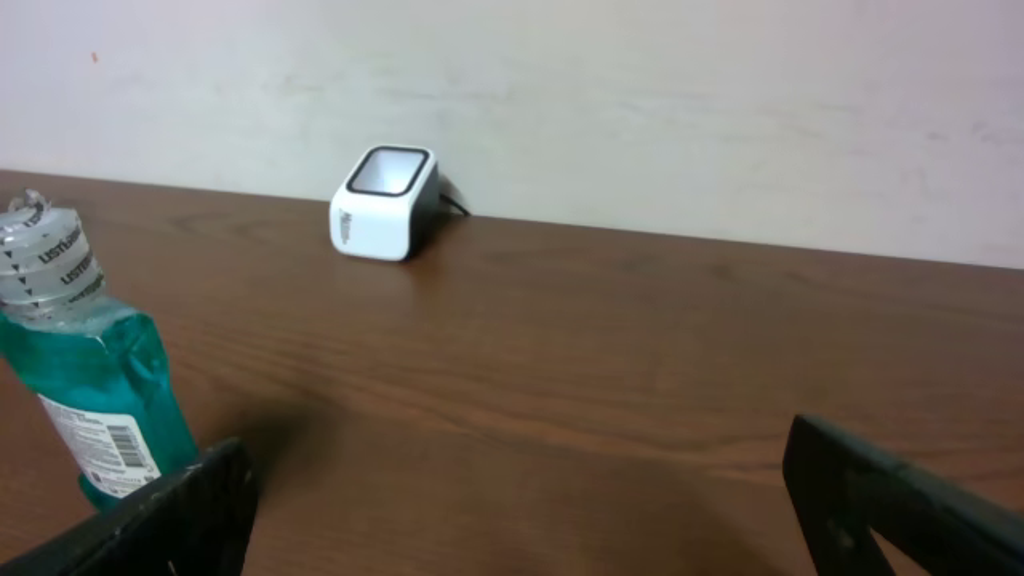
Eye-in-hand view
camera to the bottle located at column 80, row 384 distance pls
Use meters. 0.204 m
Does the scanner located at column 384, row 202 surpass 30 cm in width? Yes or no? No
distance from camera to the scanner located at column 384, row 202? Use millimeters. 495 mm
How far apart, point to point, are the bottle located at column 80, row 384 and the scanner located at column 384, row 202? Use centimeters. 31.9 cm
